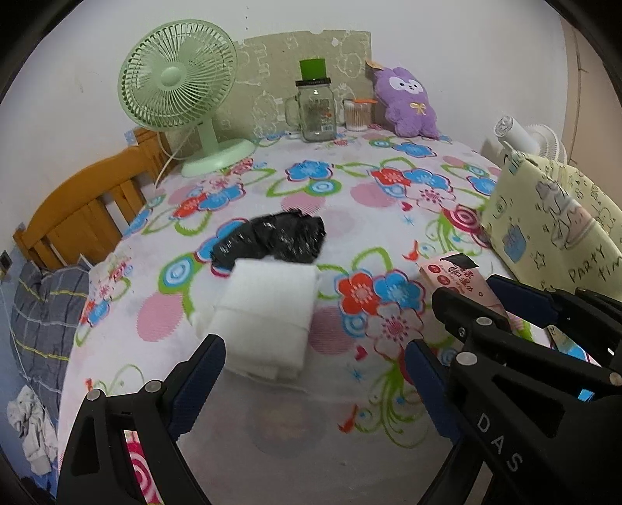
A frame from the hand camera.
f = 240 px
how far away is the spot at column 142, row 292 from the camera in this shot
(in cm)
20.2 centimeters.
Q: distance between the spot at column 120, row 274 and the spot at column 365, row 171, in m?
0.362 meters.
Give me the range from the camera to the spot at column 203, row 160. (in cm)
41.0 centimeters.
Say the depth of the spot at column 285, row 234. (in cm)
19.3 centimeters.
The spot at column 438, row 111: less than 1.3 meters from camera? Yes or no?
Yes.
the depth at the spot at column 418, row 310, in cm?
16.0 centimeters.
